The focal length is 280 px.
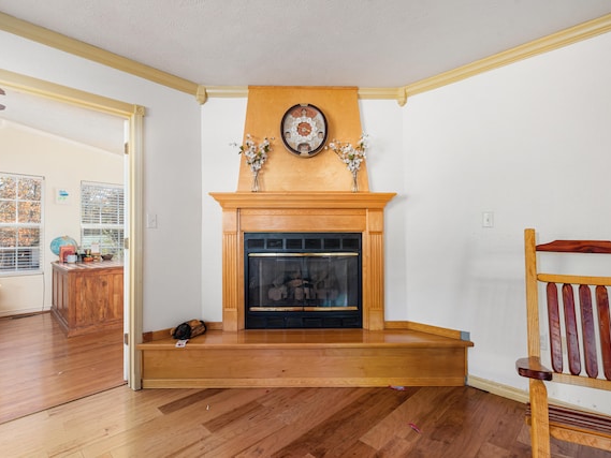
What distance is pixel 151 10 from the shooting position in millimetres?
1695

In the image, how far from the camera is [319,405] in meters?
1.93

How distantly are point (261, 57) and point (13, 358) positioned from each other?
3514mm

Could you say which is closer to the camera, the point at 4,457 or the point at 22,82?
the point at 4,457

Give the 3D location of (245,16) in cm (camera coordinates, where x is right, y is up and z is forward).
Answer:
(-36, 129, 173)

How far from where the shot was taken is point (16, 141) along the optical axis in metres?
4.14

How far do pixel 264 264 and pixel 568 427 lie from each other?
2.09m

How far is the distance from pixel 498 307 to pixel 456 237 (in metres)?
0.59

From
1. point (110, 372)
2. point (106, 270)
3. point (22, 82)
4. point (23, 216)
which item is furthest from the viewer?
point (23, 216)

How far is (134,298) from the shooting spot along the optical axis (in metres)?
2.19

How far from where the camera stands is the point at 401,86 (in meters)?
2.54

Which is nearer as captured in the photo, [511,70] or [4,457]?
[4,457]

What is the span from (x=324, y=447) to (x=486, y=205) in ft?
6.50

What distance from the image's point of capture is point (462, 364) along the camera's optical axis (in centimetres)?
219

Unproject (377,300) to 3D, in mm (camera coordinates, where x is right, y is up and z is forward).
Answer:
(627, -627, 2472)

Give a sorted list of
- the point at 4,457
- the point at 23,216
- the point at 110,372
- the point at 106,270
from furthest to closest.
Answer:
the point at 23,216
the point at 106,270
the point at 110,372
the point at 4,457

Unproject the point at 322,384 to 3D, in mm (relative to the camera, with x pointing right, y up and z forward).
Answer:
(132, -1185, 2164)

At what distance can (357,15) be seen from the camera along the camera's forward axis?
1720 millimetres

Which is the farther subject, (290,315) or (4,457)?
(290,315)

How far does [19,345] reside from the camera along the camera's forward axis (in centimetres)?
301

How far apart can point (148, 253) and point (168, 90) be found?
1.37 metres

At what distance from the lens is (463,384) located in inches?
86.0

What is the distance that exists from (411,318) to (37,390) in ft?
9.80
